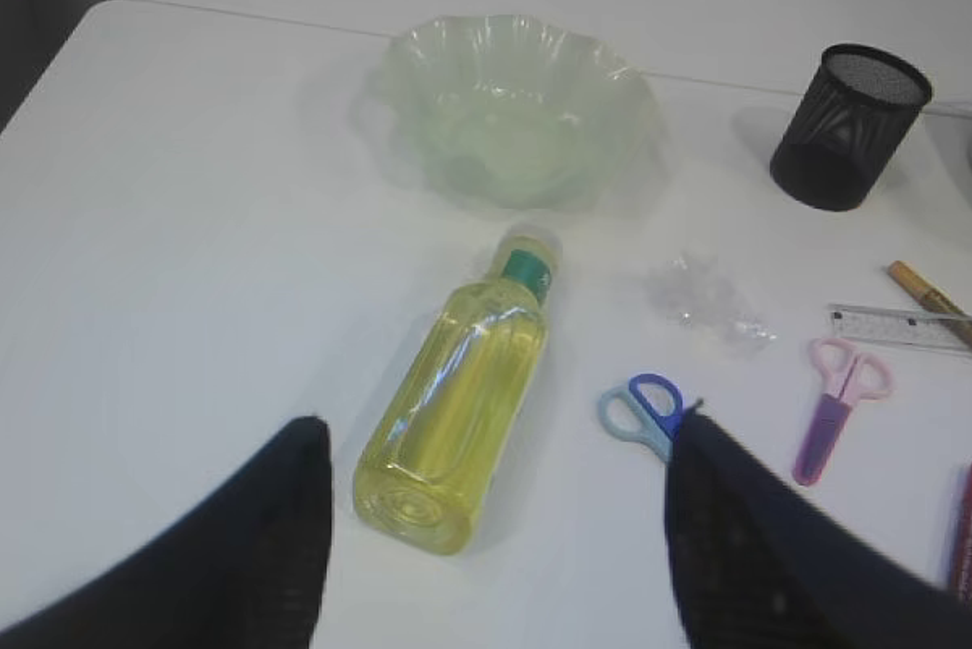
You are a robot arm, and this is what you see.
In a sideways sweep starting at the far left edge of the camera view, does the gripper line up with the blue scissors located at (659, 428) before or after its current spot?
after
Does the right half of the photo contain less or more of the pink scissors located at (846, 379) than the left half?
more
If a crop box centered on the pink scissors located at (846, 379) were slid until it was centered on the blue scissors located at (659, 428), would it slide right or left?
left
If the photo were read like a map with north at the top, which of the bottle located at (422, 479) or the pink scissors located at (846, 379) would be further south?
the bottle
